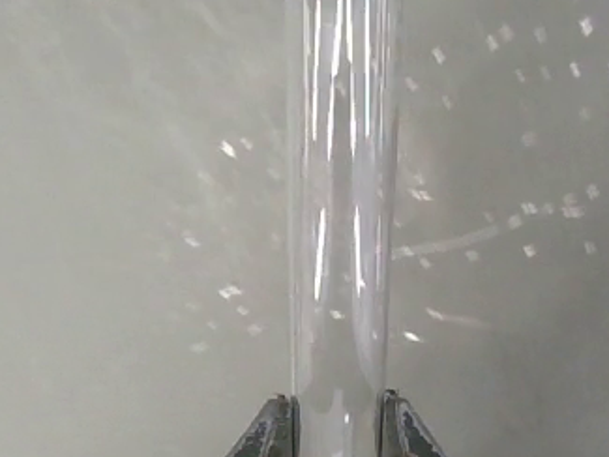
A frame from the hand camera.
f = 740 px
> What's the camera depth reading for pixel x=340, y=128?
approximately 11.6 cm
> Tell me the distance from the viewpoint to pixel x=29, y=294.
approximately 23.7 cm
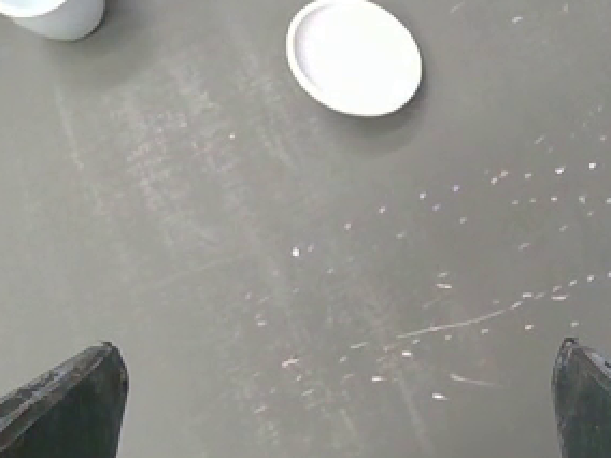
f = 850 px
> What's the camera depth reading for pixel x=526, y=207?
approximately 30.6 cm
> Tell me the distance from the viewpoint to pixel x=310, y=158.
approximately 32.9 cm
